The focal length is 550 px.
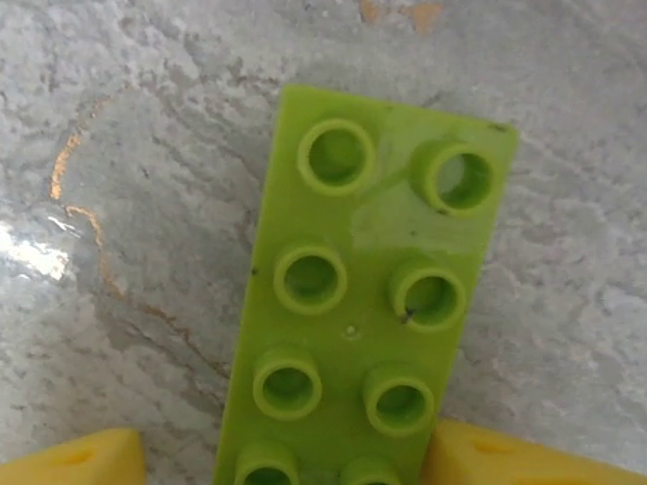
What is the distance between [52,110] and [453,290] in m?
0.06

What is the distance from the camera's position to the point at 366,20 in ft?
0.25

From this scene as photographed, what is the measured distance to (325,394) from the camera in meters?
0.08

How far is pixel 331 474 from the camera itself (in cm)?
8.4

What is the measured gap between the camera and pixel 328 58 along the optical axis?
0.08 m

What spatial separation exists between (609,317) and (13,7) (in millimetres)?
101

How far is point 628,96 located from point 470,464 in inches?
2.25

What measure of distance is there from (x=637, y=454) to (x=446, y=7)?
0.08 m

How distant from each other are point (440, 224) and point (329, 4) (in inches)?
1.32

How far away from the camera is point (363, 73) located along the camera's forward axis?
0.257 feet

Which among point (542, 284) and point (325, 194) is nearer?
point (325, 194)

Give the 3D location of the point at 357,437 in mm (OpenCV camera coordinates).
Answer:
(5, 29, 82)

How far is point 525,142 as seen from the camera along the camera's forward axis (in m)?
0.08

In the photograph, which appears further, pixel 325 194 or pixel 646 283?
pixel 646 283

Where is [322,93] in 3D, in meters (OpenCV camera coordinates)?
(0.000, -0.018, 0.067)

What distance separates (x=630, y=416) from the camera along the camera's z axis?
0.10 metres

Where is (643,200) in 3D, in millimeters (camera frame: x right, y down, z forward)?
(49, -6, 88)

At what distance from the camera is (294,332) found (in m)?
0.08

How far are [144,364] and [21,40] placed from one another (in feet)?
0.17

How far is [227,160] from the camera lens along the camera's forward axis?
8.0 cm
